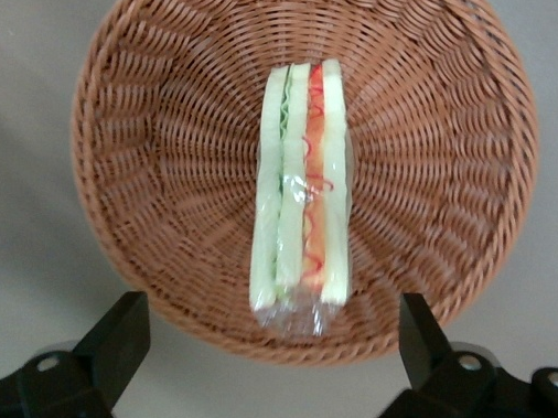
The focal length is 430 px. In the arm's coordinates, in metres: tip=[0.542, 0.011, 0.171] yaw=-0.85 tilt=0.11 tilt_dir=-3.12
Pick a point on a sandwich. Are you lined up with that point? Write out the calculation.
Sandwich: at (301, 190)
Spot straight below the gripper: (292, 239)
Offset right in the picture: about 0.003 m
Offset up in the picture: about 0.020 m
Picture right, in the arm's axes = (cos(yaw), sin(yaw)) = (cos(-0.85), sin(-0.85)) = (0.660, -0.751)
Picture up, in the arm's axes = (-sin(yaw), cos(yaw)) = (0.751, 0.660)
Move = offset right * picture right + offset up * picture up = 0.003 * (0.660, -0.751) + 0.020 * (0.751, 0.660) = (0.017, 0.011) m
New position = tip + move = (0.542, 0.011) + (0.017, 0.011) = (0.559, 0.022) m
Distance to move = sqrt(0.017^2 + 0.011^2) = 0.02025 m
Lined up (within 0.02 m)? 0.02025 >= 0.02, so no
